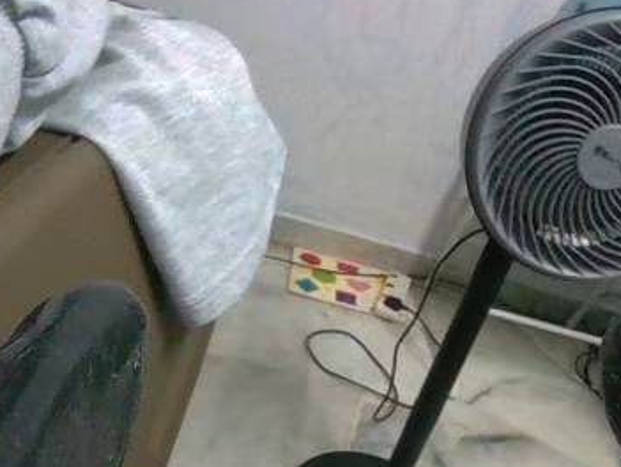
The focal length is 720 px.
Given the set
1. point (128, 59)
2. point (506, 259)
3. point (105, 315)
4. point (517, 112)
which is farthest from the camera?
point (506, 259)

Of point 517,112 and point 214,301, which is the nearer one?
point 214,301

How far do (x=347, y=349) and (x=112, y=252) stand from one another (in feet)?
3.805

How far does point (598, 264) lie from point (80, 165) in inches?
22.75

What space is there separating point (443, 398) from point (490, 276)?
0.636ft

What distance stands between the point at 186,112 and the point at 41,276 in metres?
0.131

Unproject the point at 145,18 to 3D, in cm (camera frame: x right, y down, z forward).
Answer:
(-8.3, -10.8, 37.5)

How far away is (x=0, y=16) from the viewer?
0.218m

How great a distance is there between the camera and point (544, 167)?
2.279 feet

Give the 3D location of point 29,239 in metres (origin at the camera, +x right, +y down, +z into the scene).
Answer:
(-0.093, 0.002, 0.239)

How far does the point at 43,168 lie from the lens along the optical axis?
26.8 centimetres

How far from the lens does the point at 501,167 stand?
693mm

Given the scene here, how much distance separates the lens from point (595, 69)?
0.665 metres

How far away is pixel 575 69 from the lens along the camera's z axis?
664 millimetres

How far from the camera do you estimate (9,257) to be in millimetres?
227

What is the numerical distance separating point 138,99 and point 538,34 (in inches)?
18.07

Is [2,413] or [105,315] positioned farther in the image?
[105,315]

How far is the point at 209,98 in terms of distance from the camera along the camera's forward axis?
367 mm

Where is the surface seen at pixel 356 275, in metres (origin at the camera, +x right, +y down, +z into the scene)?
(0.109, 0.100, 1.668)

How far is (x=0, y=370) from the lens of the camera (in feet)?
0.233

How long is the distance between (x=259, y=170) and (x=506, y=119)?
359 mm

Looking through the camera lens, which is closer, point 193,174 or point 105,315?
point 105,315

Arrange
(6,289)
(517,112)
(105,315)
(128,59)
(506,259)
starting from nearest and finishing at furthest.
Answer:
(105,315)
(6,289)
(128,59)
(517,112)
(506,259)
